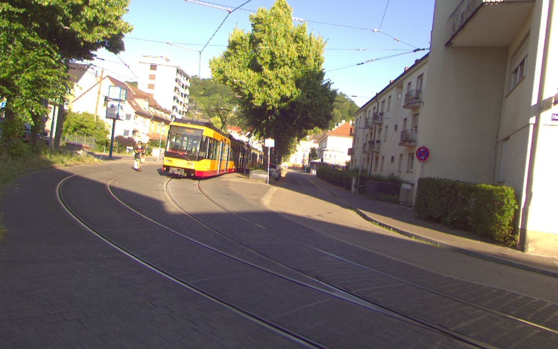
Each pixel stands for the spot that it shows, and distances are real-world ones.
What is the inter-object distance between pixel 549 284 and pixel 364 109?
47.2m

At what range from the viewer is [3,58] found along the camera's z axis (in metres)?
14.9

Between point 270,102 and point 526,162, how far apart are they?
18.4 meters

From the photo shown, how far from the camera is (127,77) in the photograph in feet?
94.1

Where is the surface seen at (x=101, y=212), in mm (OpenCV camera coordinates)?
(-3837, 780, 8579)

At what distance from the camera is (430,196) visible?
15006mm

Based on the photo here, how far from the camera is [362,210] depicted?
17831mm

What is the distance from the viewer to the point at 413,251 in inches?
369

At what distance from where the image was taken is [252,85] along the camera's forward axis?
28.6 m

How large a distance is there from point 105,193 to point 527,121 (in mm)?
12207

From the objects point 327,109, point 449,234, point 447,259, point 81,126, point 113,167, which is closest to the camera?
point 447,259

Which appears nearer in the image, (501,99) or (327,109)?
(501,99)

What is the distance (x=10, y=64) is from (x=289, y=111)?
2243cm

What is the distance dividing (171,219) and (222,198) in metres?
6.05

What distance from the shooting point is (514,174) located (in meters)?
12.2

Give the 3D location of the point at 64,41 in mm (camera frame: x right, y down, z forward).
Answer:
(-10930, -6536, 20031)

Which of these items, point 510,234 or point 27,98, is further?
point 27,98

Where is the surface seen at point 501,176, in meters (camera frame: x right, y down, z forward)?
(8.05, 0.06, 14.75)

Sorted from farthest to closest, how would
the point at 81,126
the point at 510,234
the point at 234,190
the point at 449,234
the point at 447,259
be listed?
the point at 81,126 → the point at 234,190 → the point at 449,234 → the point at 510,234 → the point at 447,259

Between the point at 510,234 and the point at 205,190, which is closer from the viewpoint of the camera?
the point at 510,234

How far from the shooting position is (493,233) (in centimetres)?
1153

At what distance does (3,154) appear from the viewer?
1527 centimetres

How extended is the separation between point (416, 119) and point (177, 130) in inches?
735
